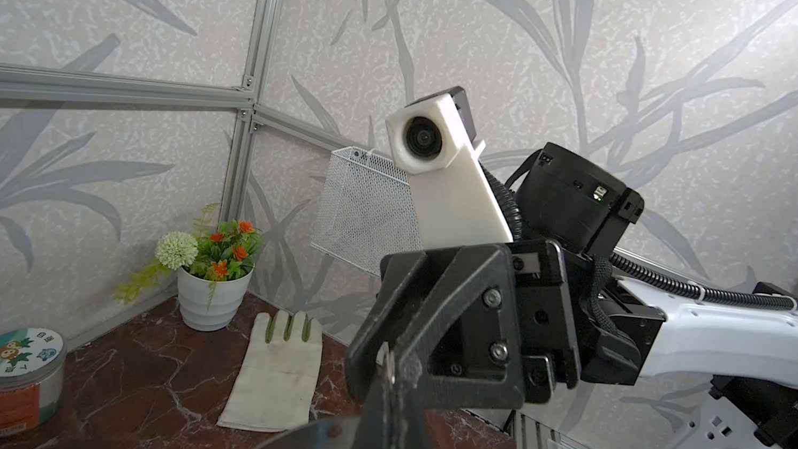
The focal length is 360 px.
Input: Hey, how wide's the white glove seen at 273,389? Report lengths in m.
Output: 0.129 m
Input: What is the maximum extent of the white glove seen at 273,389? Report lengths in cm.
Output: 22.4 cm
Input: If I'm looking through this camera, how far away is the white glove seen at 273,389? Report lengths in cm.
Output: 59.6 cm
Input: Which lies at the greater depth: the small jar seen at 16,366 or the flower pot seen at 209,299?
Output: the flower pot
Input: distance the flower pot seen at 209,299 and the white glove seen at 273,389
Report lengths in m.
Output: 0.180 m
